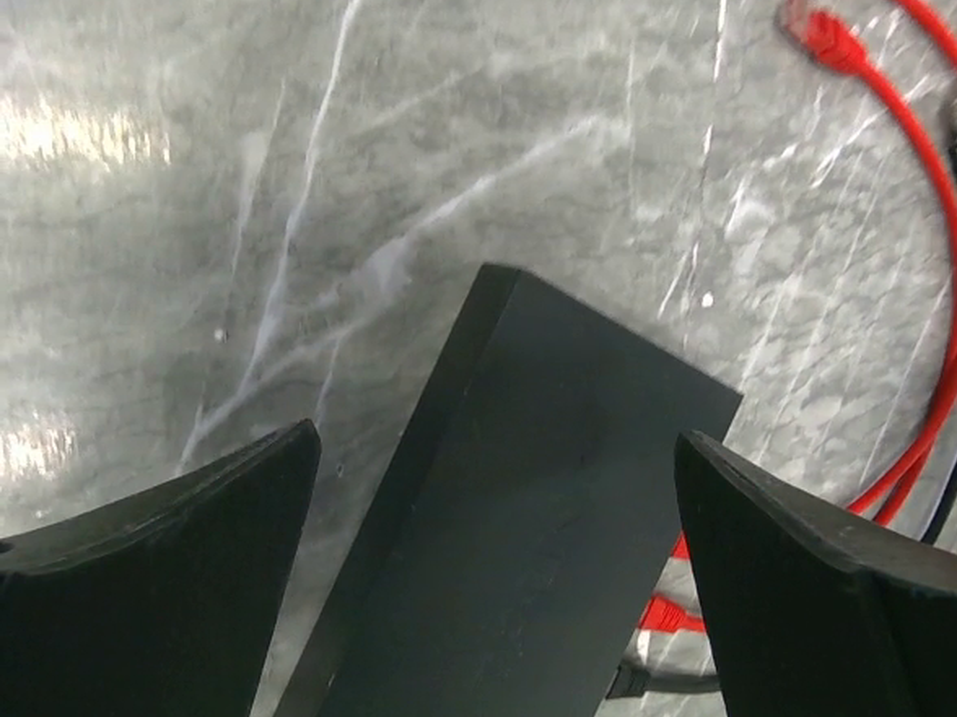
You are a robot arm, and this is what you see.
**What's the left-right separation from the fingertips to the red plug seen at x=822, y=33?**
Right by 4.4 inches.

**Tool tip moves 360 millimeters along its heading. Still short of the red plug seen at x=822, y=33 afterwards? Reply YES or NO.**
NO.

